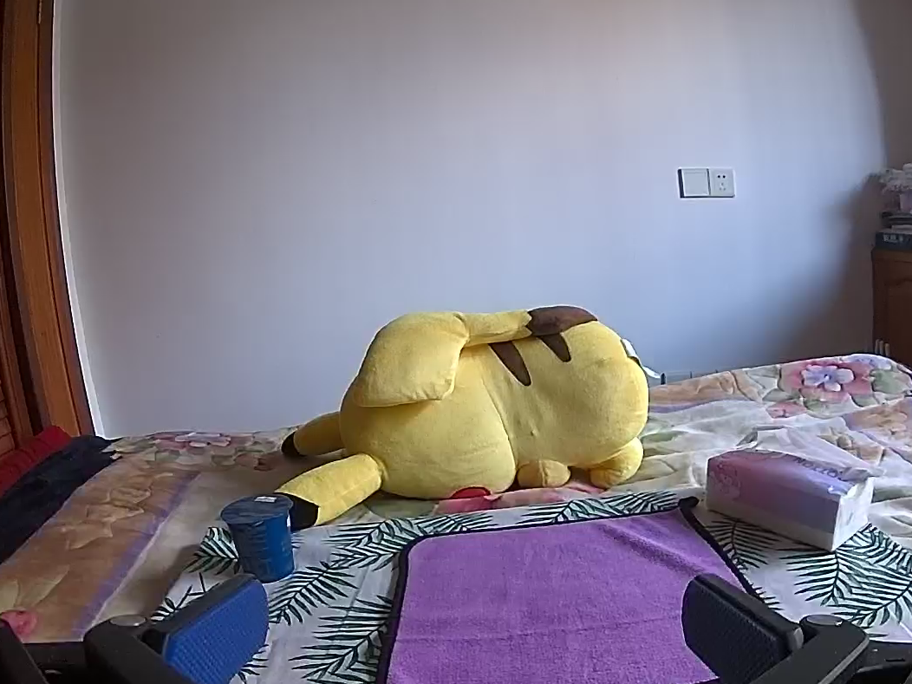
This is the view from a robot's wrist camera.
> I want the one farther from the camera, the leaf-print cloth or the yellow plush.
[A] the yellow plush
[B] the leaf-print cloth
A
> Quick one: is the yellow plush under 10 cm wide?
[A] No
[B] Yes
A
> How far does the purple towel lie from the point of view of this shot?
[A] 82 cm
[B] 48 cm
[C] 28 cm
[D] 17 cm
B
> I'm wondering how far the leaf-print cloth located at [318, 594] is from the yellow plush located at [500, 412].
[A] 17 cm
[B] 33 cm
[C] 4 cm
[D] 9 cm
B
